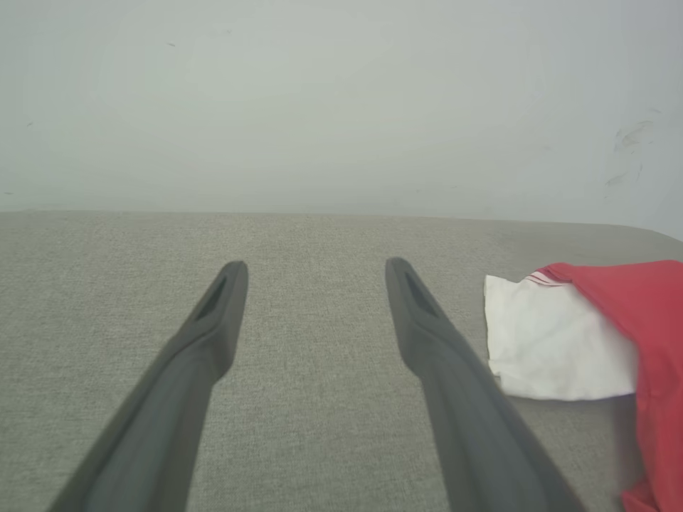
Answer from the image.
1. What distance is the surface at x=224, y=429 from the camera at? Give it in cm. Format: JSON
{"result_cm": 18.9}
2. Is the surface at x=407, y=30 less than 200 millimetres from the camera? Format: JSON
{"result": false}
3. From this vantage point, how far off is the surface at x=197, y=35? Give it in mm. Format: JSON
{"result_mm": 444}
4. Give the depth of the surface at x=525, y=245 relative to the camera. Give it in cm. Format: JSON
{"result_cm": 42.5}
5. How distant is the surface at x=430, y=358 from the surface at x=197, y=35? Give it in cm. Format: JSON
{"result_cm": 53.1}
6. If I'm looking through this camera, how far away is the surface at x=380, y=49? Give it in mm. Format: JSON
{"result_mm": 500}
